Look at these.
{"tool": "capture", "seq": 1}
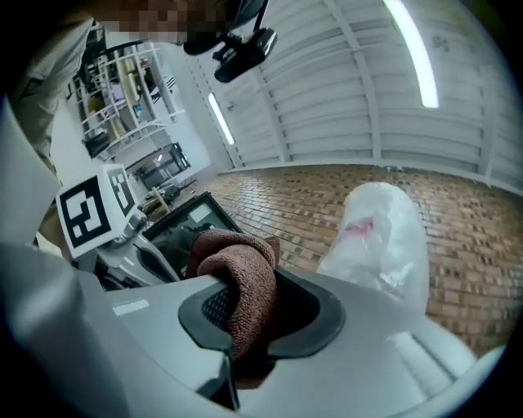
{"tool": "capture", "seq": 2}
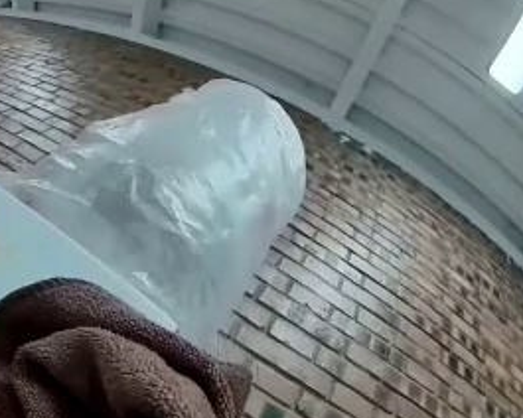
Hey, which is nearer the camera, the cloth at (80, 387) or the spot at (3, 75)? cloth at (80, 387)
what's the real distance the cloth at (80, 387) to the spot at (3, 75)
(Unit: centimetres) 169.0
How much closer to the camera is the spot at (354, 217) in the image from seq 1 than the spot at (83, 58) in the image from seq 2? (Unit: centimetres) 117.4
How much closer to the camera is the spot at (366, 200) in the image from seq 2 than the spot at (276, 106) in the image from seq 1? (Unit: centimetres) 66.0
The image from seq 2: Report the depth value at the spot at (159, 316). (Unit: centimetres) 12.3
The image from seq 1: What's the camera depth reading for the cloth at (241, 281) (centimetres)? 7.4
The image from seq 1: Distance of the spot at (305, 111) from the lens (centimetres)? 162.1
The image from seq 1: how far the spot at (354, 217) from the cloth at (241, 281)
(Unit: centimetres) 28.3
